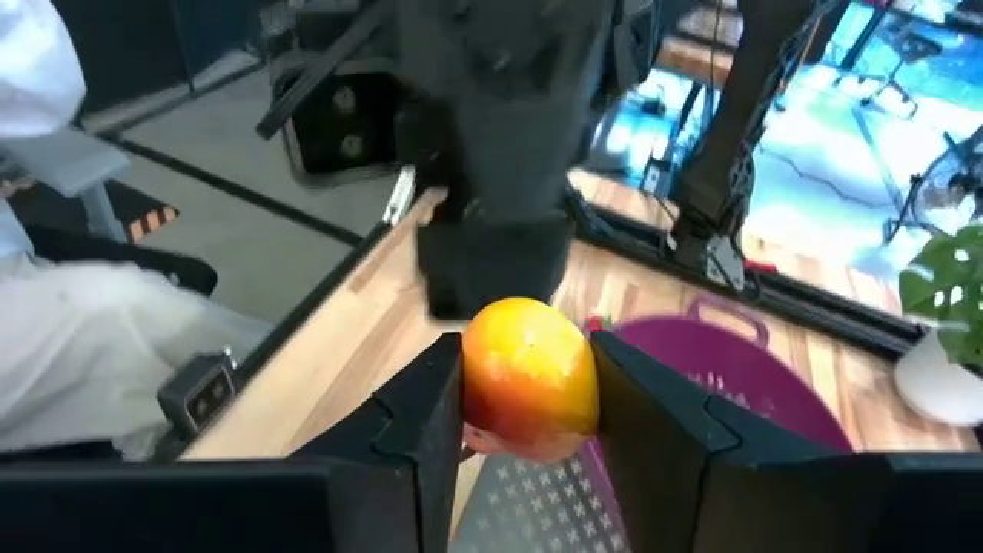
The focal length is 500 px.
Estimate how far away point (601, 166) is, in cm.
240.3
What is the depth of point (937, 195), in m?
2.542
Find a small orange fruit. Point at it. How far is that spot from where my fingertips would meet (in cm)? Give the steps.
Where the fingertips would meet: at (537, 358), depth ≈ 10.9 cm
Small orange fruit: at (527, 363), depth ≈ 9.1 cm
Ahead = object depth - fingertip depth = 9.1 - 10.9 = -1.8 cm
Right of the fingertips ≈ -0.4 cm
Down from the fingertips ≈ -0.2 cm
Distance = sqrt(ahead^2 + right^2 + down^2) = sqrt((-1.8)^2 + (-0.4)^2 + (-0.2)^2) = 1.9 cm
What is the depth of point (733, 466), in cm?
5.5
